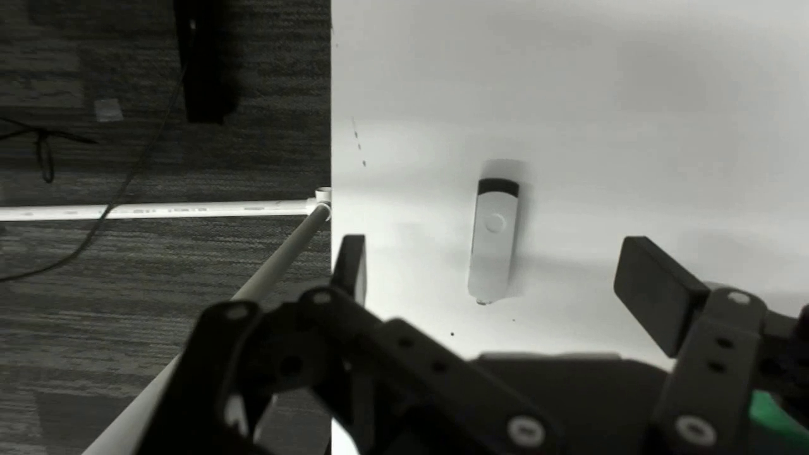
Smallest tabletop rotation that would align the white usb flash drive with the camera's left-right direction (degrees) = 87°
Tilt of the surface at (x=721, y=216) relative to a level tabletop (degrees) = 0°
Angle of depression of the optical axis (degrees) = 75°
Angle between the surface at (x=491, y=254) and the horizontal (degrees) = 3°
